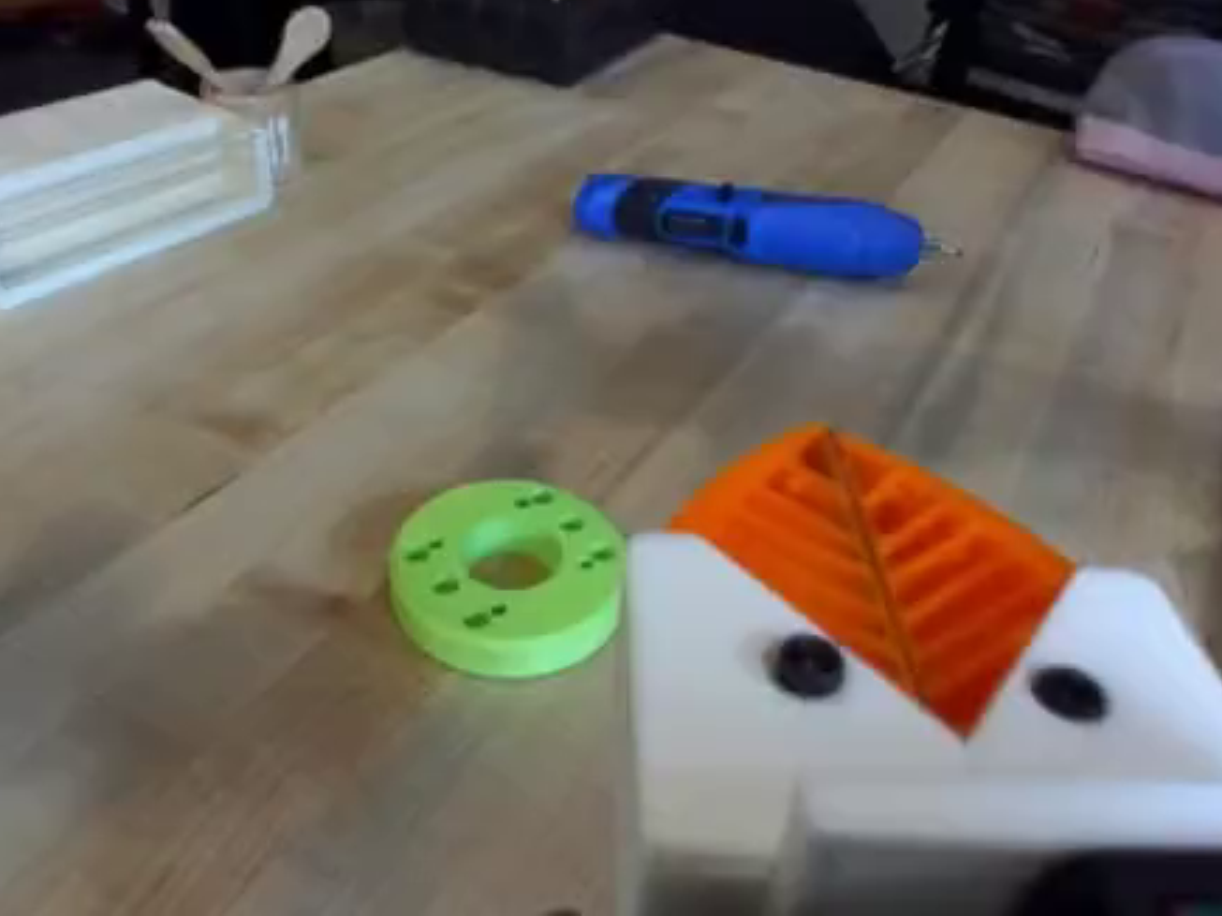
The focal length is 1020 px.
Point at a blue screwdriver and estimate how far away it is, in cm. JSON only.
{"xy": [827, 237], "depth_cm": 60.3}
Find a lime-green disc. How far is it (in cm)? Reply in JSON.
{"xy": [509, 552], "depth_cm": 40.5}
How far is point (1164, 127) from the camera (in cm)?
77.7
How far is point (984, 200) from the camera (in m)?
0.743
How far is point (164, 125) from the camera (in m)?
0.615
